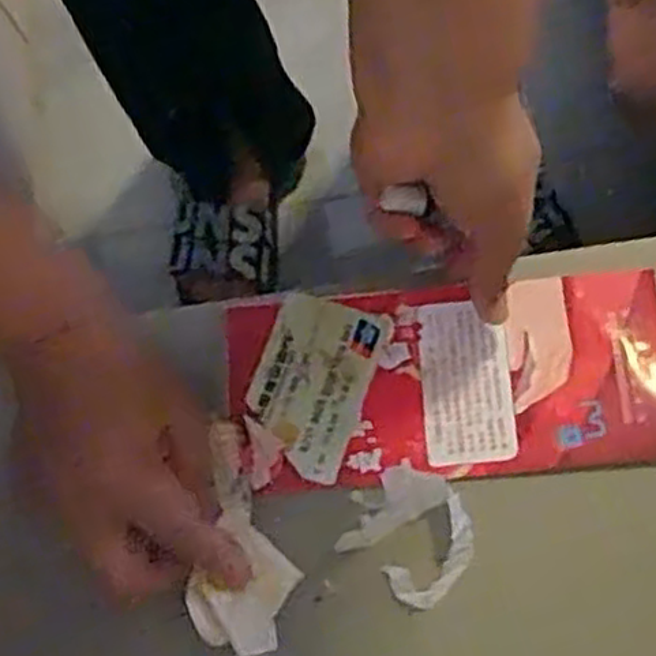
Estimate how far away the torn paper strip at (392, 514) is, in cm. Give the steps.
Edge pixels: (350, 494), (458, 581)
Actual span ≈ 6.2 cm
Apparent span = sqrt((458 - 350)^2 + (581 - 494)^2) = 139 px
Focal length ≈ 930 px
Distance = focal length * actual span / apparent span = 930 * 6.2 / 139 = 41.5 cm
